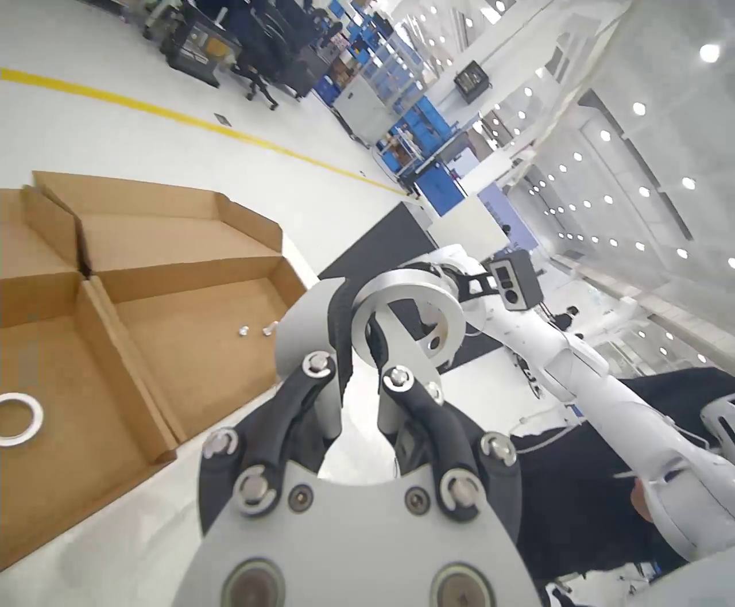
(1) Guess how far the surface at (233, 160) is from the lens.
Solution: 2.068 m.
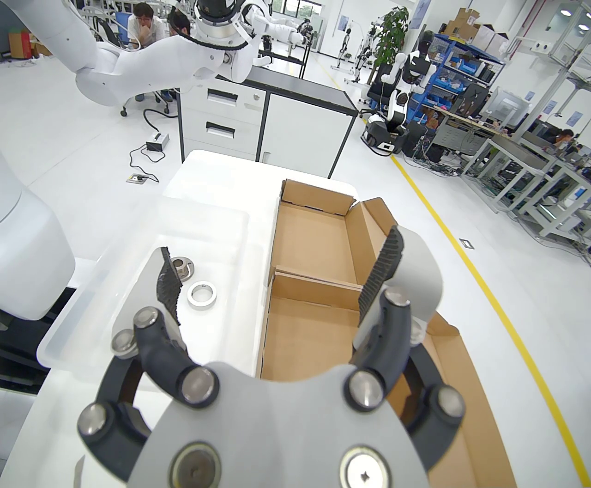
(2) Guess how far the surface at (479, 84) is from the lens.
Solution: 4.114 m.
